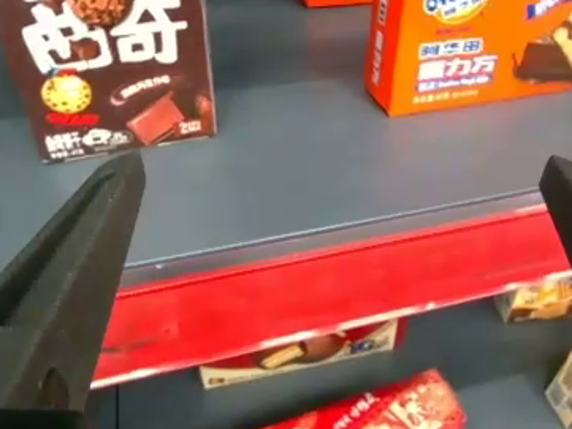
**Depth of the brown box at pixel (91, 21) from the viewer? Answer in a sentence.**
Measured from the camera, the brown box at pixel (91, 21) is 0.236 meters away.

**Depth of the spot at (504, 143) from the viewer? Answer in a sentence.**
Measured from the camera, the spot at (504, 143) is 0.288 meters away.

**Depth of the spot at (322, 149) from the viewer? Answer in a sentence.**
Measured from the camera, the spot at (322, 149) is 0.285 meters away.

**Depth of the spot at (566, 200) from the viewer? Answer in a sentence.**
Measured from the camera, the spot at (566, 200) is 0.107 meters away.

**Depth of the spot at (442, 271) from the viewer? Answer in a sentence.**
Measured from the camera, the spot at (442, 271) is 0.249 meters away.

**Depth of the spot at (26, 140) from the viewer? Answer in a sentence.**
Measured from the camera, the spot at (26, 140) is 0.296 meters away.

